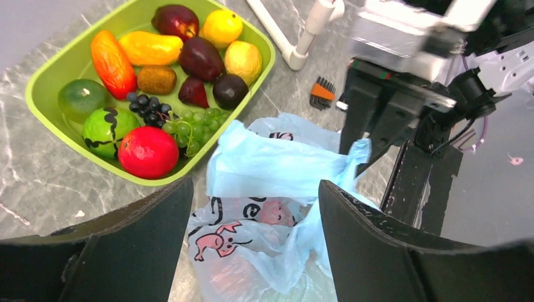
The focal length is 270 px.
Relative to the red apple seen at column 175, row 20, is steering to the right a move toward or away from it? away from
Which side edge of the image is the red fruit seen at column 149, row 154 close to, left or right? left
